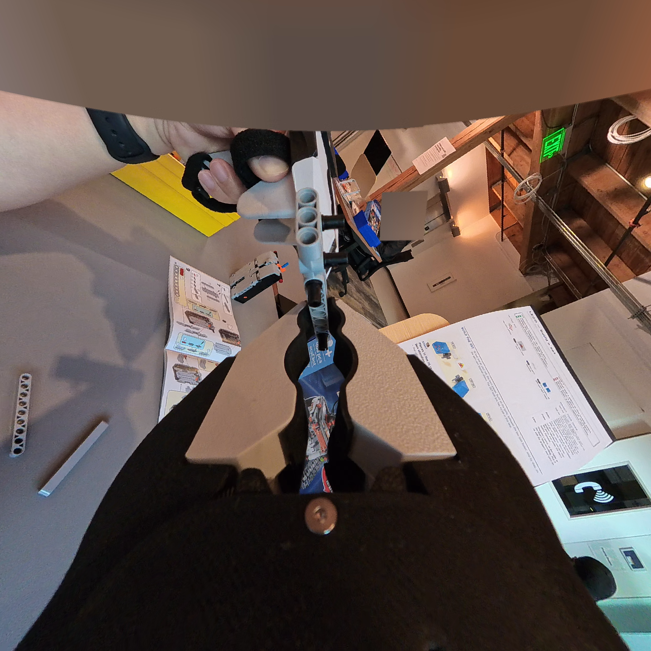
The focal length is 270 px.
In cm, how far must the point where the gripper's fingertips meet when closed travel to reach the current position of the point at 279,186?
7.6

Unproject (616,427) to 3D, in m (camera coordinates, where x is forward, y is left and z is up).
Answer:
(3.243, -3.452, -1.210)

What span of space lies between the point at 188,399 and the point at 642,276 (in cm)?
533.9

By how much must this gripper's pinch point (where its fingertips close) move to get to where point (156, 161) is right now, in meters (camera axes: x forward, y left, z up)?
(0.276, 0.264, 0.244)

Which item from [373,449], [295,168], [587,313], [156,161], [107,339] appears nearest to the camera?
[373,449]

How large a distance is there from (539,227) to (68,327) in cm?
643.8

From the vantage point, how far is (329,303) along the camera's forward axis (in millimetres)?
129

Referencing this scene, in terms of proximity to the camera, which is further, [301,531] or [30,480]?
[30,480]

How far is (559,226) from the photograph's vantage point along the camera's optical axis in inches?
150.96

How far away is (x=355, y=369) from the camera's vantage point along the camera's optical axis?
0.089 m

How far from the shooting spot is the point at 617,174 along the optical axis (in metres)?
3.332

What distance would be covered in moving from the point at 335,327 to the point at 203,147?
17.7 cm

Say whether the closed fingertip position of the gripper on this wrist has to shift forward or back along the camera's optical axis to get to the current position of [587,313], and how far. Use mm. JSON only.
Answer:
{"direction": "forward", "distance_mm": 3525}

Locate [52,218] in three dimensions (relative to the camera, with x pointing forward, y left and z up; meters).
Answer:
(0.338, 0.338, 0.132)

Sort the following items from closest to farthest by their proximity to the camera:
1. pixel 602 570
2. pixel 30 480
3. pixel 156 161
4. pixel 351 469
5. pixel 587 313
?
pixel 30 480 < pixel 351 469 < pixel 156 161 < pixel 602 570 < pixel 587 313

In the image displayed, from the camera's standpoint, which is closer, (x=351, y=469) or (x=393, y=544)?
(x=393, y=544)

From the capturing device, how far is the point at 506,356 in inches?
19.86

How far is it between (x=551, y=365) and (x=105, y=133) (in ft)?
2.324

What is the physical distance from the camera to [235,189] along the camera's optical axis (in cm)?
19.8

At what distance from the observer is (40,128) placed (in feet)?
0.625

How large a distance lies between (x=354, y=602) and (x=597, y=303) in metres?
5.118

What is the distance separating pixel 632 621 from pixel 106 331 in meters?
5.078

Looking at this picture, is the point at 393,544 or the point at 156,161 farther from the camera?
the point at 156,161

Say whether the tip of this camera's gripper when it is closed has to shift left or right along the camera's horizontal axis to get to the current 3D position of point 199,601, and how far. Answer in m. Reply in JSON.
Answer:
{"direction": "left", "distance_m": 0.017}

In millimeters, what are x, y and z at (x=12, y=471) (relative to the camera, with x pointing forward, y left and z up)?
(225, 258, -120)

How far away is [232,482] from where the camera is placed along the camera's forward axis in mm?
61

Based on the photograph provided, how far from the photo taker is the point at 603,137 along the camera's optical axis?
3284 millimetres
